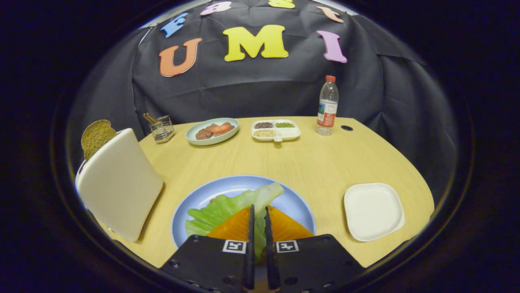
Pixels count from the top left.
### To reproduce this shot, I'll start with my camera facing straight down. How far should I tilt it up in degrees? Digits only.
58

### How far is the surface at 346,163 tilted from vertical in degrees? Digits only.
90

